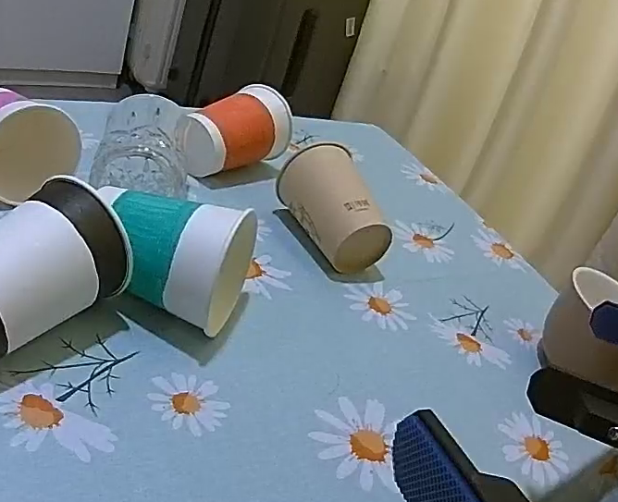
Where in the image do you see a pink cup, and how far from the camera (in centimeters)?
(18, 140), 33.8 centimeters

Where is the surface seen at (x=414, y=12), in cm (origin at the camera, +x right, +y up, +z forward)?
(27.6, 56.3, 128.2)

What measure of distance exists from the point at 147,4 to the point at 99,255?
1.502 metres

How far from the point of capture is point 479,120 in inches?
47.15

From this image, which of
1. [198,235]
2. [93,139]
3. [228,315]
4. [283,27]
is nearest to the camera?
[198,235]

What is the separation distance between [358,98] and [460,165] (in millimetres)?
330

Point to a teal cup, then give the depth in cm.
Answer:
[186,255], 29.2 cm

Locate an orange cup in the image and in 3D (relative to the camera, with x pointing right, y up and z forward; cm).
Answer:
(241, 130), at (-5.4, 10.1, 47.3)

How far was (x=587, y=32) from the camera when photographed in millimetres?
949

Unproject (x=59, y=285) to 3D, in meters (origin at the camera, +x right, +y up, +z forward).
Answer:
(-0.118, -0.016, 0.254)

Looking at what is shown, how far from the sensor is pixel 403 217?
21.99 inches

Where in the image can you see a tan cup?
[339,218]

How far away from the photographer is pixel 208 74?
1341 millimetres

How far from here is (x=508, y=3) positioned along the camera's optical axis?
108.8 cm

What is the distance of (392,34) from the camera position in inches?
52.42

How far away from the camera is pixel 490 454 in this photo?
1.089 feet

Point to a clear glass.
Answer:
[139, 155]

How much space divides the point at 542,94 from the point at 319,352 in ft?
3.034

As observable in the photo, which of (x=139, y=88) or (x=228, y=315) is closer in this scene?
(x=228, y=315)

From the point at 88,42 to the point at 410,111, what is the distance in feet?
3.151

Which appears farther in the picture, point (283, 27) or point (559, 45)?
point (283, 27)

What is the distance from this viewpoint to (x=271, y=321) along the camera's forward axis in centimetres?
36.2
